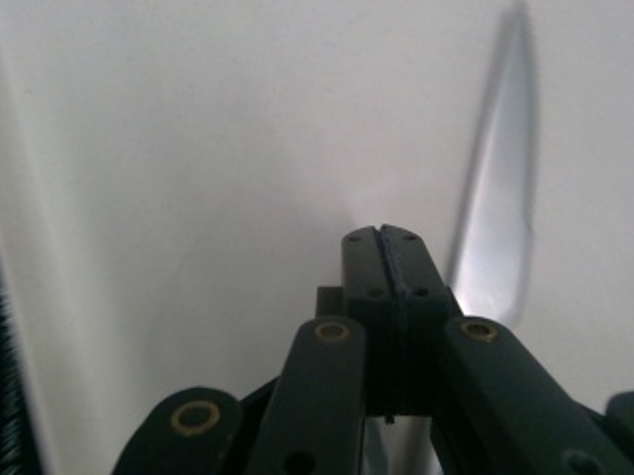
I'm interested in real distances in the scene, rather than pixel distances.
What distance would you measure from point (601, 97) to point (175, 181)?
13.5 cm

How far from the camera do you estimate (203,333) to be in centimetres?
13.6

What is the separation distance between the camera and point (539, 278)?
122 millimetres

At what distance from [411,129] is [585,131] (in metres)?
0.052

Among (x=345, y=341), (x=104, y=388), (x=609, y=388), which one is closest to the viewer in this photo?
(x=345, y=341)

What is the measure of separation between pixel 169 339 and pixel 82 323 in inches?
1.22

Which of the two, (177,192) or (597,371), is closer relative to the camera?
(597,371)

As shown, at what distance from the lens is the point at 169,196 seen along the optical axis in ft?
0.468

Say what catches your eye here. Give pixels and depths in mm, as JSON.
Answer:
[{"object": "shiny blade", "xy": [498, 216], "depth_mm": 125}]

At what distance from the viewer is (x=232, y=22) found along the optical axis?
0.475ft

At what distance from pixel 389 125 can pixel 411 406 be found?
8.6cm

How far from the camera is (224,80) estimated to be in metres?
0.143

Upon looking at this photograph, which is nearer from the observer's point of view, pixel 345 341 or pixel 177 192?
pixel 345 341

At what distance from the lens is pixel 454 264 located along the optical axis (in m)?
0.127

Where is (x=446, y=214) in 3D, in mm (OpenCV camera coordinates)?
(39, -7, 128)

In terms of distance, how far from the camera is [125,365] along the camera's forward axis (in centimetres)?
13.9

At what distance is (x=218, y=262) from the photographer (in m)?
0.137

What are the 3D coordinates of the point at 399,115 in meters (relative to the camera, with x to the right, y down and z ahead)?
(0.026, -0.038, 0.133)
